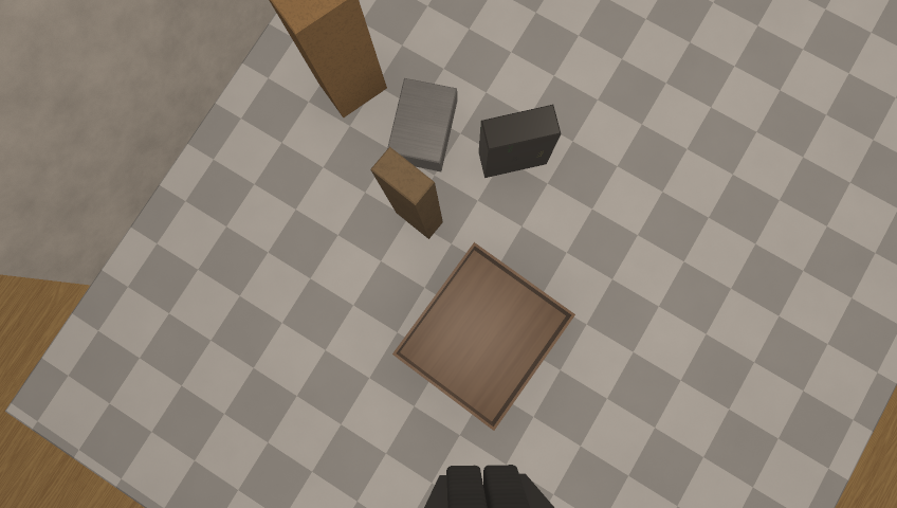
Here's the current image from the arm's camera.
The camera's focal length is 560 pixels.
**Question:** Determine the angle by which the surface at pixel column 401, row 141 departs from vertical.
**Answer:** 90°

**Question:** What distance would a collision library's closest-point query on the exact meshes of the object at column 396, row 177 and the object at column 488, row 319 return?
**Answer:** 2.8 cm

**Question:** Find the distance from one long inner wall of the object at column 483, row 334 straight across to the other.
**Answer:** 7.9 cm

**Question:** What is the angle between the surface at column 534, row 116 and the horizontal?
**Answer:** 0°

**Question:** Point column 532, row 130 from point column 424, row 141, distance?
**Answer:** 8.1 cm

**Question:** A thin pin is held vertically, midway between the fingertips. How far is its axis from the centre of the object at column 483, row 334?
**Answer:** 3.6 cm

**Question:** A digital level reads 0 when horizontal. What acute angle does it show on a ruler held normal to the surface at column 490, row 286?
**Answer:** 90°

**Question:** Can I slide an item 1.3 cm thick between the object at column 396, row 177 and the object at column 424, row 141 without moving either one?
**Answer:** Yes

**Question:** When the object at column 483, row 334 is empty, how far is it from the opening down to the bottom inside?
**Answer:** 2.1 cm

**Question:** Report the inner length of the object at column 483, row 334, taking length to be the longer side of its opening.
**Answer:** 8.9 cm

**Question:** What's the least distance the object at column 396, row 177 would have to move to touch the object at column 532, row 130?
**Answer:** 4.4 cm

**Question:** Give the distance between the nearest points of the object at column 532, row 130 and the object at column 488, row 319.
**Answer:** 5.1 cm

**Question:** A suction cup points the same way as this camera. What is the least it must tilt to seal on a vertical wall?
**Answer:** 82°

